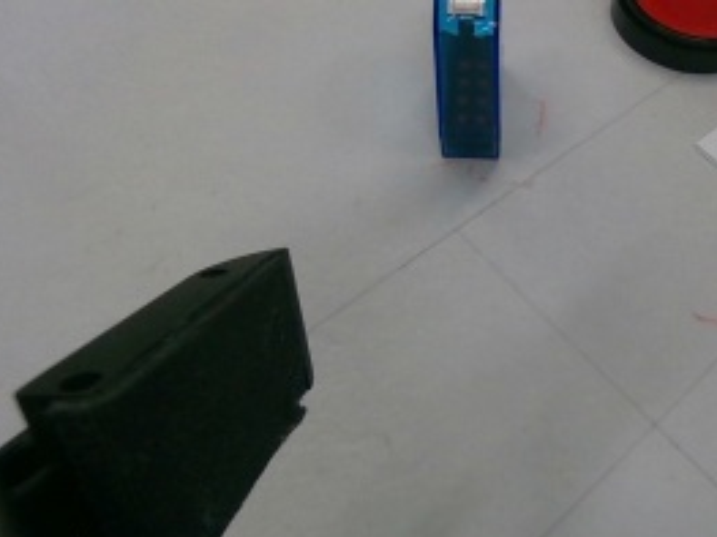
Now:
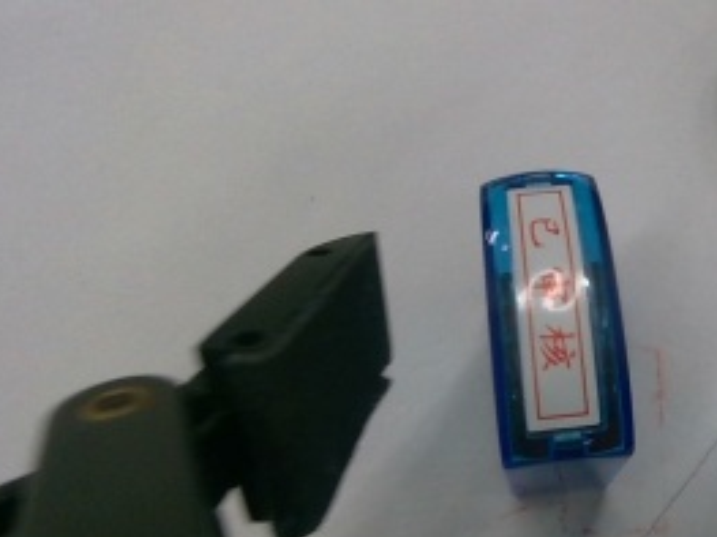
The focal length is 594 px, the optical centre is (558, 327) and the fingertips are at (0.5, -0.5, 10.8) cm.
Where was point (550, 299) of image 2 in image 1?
out of view
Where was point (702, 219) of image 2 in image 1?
[584, 47]
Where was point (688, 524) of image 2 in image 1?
[545, 184]
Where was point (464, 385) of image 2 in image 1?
[419, 108]
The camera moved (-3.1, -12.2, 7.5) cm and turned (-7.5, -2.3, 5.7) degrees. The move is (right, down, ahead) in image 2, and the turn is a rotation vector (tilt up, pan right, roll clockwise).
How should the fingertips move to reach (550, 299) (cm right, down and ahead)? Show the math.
Same point in image 1: out of view, so can't triangulate
Estimated depth ≈ 8.8 cm
Right of the camera = (x - centre x) * depth / focal length = (550 - 558) * 8.8 / 594 = -0.1 cm
Down from the camera = (y - centre y) * depth / focal length = (299 - 327) * 8.8 / 594 = -0.4 cm
Offset = (right, down, depth) - fingertips = (-0.1, -0.4, 8.8) - (0.5, -0.5, 10.8) = (-0.6, 0.1, -2.0) cm
Between the fingers? yes
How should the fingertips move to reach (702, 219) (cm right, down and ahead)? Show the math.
Same point in image 1: (584, 47)
Lens distortion: small
Corrected for the turn = (584, 47) rotated by (7.5, 2.3, -5.7) degrees = (577, -58)
Parallax in y = -58 - 219 = -277 px
Pixels from centre = -58 - 327 = -385 px
Depth = (focal length * move down - pixels from centre * move ahead) / parallax = (594 * (-12.2) - (-385) * 7.5) / (-277) = (-7246.8 - (-2887.5)) / (-277) = -4359.3 / (-277) = 15.7 cm
Right of the camera = (x - centre x) * depth / focal length = (702 - 558) * 15.7 / 594 = 3.8 cm
Down from the camera = (y - centre y) * depth / focal length = (219 - 327) * 15.7 / 594 = -2.9 cm
Offset = (right, down, depth) - fingertips = (3.8, -2.9, 15.7) - (0.5, -0.5, 10.8) = (3.3, -2.4, 4.9) cm
Between the fingers? no
